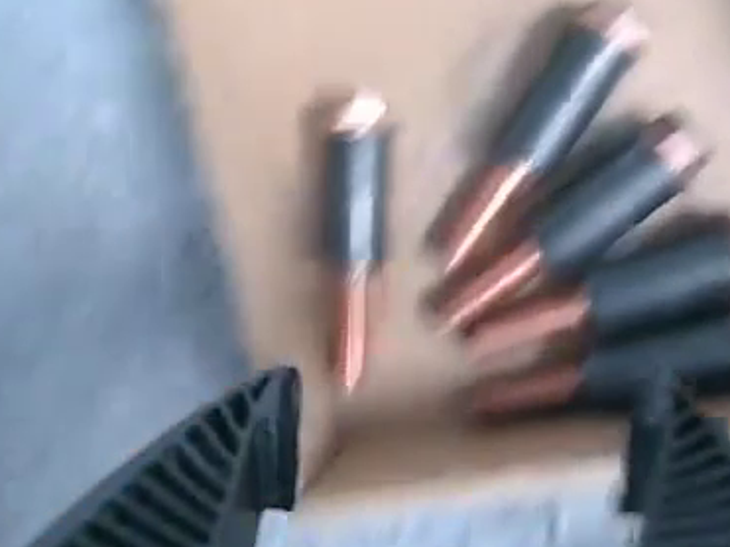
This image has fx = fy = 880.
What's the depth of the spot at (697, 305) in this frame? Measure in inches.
Approximately 7.8 in.

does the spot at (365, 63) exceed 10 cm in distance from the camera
Yes

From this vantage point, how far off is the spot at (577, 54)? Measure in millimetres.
Looks like 202 mm.

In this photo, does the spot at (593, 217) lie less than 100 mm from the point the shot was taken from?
No

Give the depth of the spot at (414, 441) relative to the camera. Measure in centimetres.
About 21.4 cm from the camera.

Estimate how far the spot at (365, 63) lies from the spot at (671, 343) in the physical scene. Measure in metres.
Around 0.104 m.

